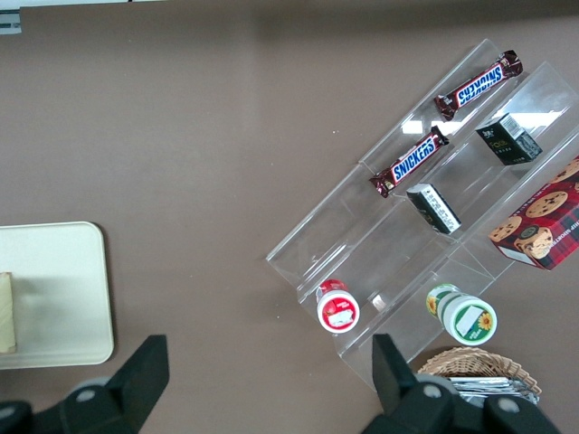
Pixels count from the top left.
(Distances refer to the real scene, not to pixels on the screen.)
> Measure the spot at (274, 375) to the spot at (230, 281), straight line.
18.4 cm.
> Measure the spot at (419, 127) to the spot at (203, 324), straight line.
49.6 cm.
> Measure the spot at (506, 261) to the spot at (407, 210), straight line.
16.2 cm.
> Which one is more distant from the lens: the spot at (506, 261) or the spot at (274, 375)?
The spot at (274, 375).
